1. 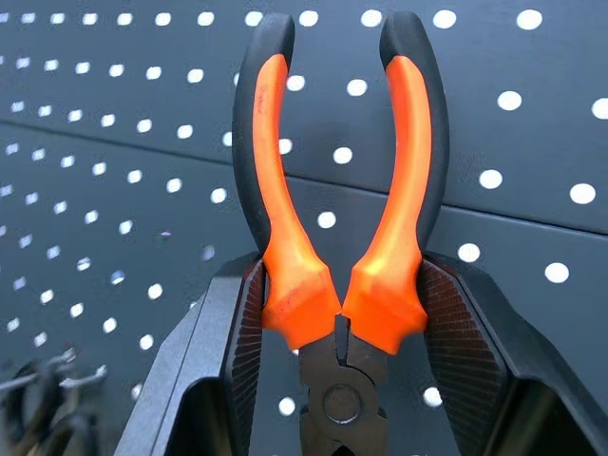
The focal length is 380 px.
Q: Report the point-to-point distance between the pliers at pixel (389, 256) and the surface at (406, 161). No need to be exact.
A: roughly 1 inch
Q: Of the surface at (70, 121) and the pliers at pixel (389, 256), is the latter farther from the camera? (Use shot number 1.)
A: no
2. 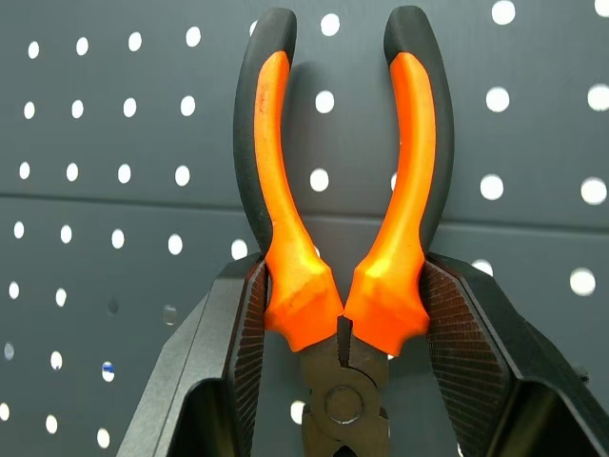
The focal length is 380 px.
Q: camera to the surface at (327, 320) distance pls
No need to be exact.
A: roughly 3 inches
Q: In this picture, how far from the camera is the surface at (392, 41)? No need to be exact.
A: roughly 4 inches
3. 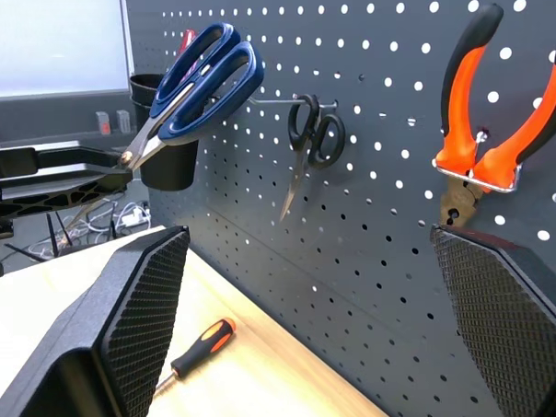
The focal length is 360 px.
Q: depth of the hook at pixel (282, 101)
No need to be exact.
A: roughly 13 inches
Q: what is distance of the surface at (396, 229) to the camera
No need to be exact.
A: roughly 11 inches
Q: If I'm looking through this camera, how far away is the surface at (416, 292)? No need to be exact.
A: roughly 11 inches
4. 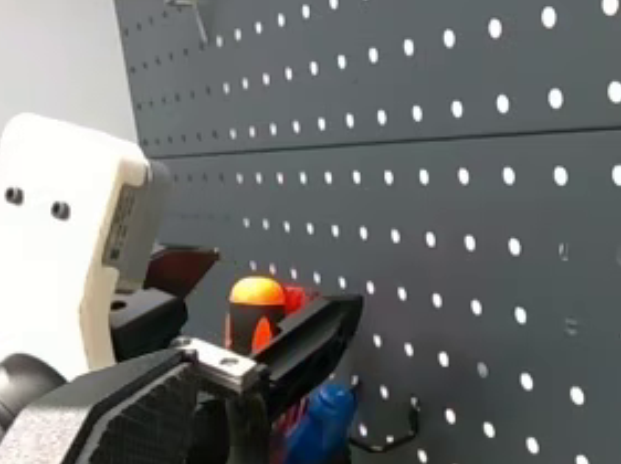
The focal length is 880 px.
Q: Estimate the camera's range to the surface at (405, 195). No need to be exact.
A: roughly 13 inches
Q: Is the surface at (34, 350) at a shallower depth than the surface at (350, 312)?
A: yes
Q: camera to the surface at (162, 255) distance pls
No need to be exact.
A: roughly 12 inches
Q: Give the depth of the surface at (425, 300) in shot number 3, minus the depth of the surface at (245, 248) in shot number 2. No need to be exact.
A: 6 inches
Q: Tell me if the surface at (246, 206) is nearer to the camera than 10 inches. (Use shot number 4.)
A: no
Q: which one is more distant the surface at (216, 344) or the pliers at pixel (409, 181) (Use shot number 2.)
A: the pliers at pixel (409, 181)
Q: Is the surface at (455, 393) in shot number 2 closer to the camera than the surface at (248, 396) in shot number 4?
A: yes
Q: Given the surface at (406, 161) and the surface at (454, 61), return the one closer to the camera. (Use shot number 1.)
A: the surface at (406, 161)
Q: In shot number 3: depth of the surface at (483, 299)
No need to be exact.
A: roughly 3 inches
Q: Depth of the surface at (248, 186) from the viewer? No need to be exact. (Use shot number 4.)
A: roughly 19 inches
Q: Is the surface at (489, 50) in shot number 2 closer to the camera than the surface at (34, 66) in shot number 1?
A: yes
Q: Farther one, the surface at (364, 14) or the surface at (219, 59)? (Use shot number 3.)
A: the surface at (364, 14)
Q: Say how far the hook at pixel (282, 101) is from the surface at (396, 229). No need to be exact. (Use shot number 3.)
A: roughly 6 inches
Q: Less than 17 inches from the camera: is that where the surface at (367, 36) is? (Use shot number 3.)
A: yes
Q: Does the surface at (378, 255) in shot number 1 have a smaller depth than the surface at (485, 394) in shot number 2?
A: no
